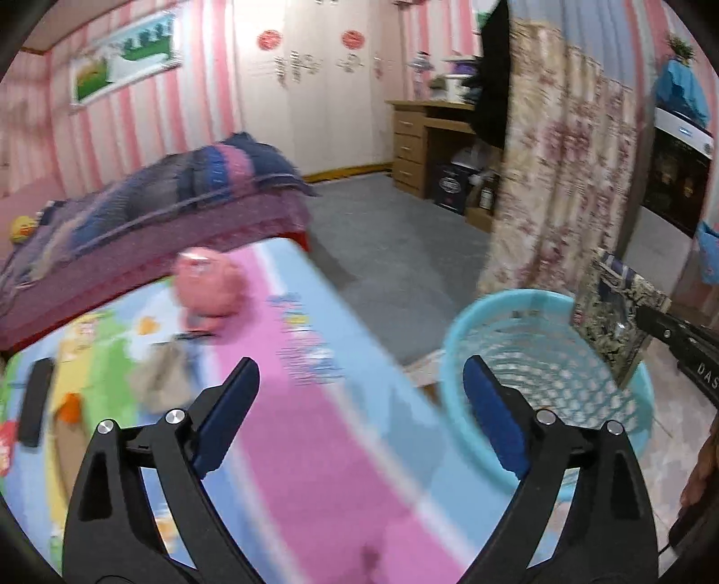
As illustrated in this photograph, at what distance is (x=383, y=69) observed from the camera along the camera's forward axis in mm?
2034

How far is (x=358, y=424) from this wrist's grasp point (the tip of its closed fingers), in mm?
102

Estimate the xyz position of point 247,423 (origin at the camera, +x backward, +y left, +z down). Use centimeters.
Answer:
(-19.8, 9.3, 11.5)

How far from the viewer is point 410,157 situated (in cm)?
187.7

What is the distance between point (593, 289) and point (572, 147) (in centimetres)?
59.6

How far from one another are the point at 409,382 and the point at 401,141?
6.715 feet

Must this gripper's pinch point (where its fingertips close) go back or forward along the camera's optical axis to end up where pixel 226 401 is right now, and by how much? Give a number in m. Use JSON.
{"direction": "back", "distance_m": 0.051}

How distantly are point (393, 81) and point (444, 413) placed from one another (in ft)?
9.37

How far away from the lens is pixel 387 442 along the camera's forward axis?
0.19 metres

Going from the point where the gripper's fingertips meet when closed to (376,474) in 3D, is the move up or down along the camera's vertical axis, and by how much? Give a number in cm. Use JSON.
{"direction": "down", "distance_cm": 10.0}

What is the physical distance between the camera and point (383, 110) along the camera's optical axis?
7.478ft

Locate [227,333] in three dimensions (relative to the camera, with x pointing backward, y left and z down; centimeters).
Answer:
(-28.1, 14.6, 5.2)

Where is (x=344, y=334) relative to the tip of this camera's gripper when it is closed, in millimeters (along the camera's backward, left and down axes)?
(-149, 14, 15)

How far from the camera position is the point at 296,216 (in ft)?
3.31

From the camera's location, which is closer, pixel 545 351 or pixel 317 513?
pixel 317 513

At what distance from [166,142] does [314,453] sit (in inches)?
118.61

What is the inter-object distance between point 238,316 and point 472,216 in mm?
1594

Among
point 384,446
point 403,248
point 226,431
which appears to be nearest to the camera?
point 226,431

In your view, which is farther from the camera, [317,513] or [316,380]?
[316,380]

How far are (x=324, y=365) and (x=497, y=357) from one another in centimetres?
23.0

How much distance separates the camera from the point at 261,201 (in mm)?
946

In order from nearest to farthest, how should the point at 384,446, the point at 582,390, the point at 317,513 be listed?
the point at 317,513
the point at 384,446
the point at 582,390

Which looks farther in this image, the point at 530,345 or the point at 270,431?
the point at 530,345

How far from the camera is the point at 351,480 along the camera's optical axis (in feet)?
0.53

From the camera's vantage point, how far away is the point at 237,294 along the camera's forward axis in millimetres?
297

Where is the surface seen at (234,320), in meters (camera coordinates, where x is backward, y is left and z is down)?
(-0.296, 0.143, 0.040)

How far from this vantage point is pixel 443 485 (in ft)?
0.50
